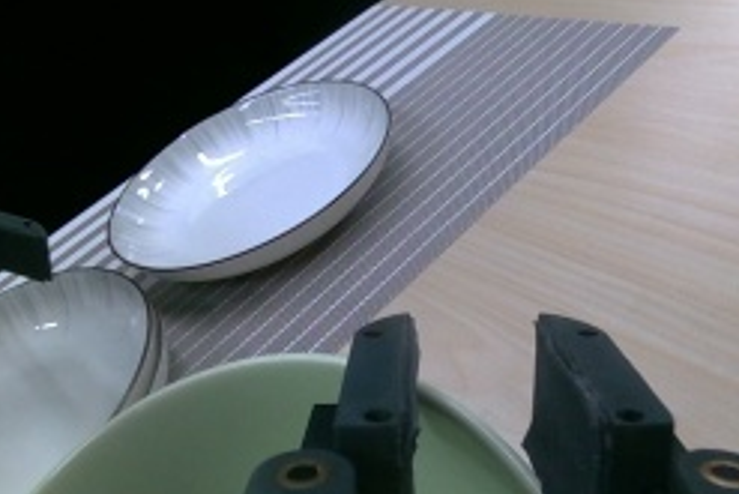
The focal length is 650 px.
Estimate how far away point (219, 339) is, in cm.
33.2
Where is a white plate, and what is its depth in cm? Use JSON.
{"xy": [261, 175], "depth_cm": 43.9}
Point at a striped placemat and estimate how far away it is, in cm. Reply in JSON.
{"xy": [492, 79], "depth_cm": 43.0}
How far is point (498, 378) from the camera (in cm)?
26.0
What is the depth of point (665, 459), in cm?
7.3
